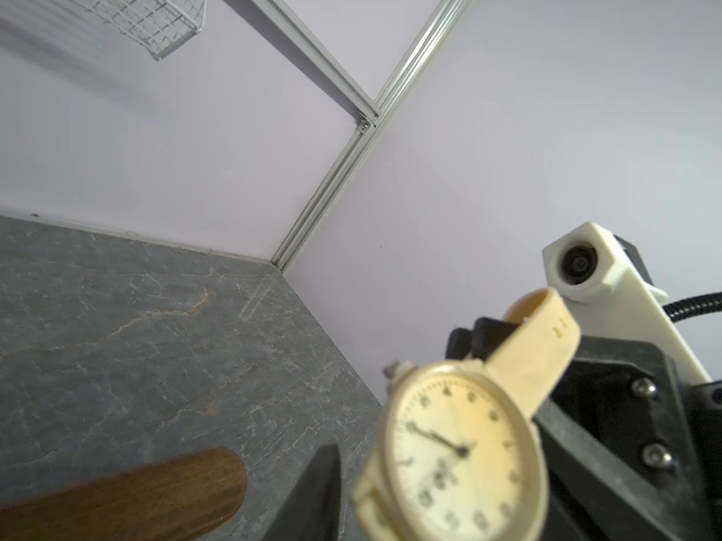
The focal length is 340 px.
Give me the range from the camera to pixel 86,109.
Approximately 18.1 in.
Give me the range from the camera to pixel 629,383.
Approximately 3.7 in.
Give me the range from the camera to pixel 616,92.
Approximately 21.0 in.
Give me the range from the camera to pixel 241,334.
Approximately 21.2 in.
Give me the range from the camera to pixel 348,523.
Approximately 15.3 in.
